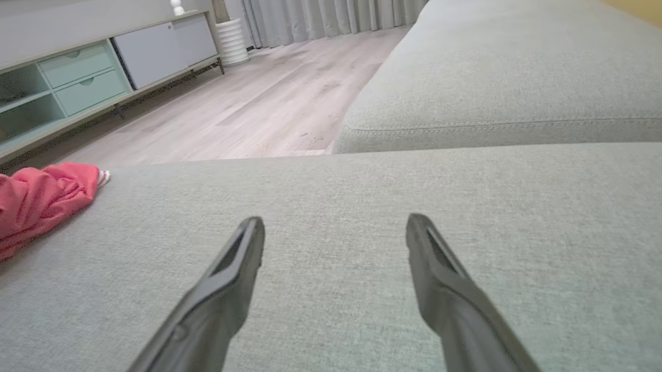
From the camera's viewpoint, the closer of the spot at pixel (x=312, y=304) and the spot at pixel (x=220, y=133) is the spot at pixel (x=312, y=304).
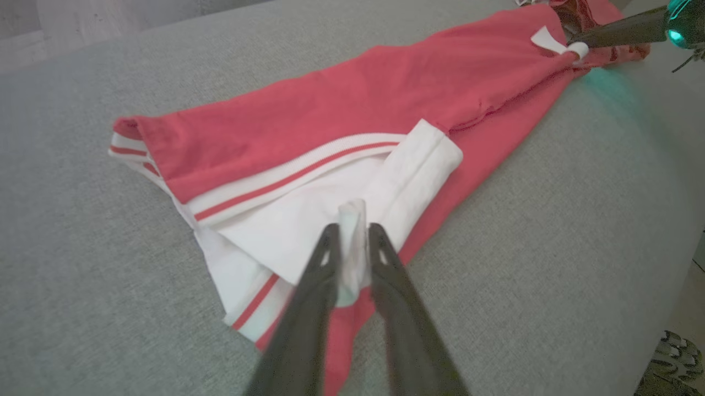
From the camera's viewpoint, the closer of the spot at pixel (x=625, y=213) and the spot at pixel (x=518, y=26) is the spot at pixel (x=625, y=213).
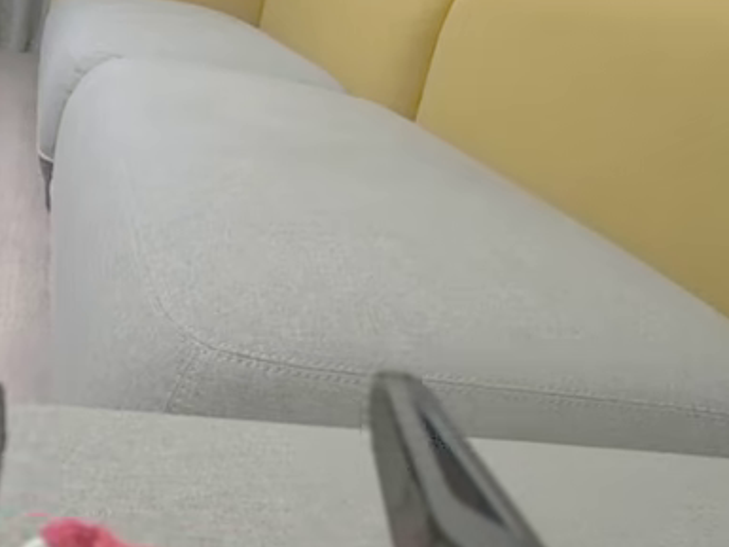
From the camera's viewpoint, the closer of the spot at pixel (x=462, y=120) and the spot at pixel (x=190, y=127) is the spot at pixel (x=190, y=127).
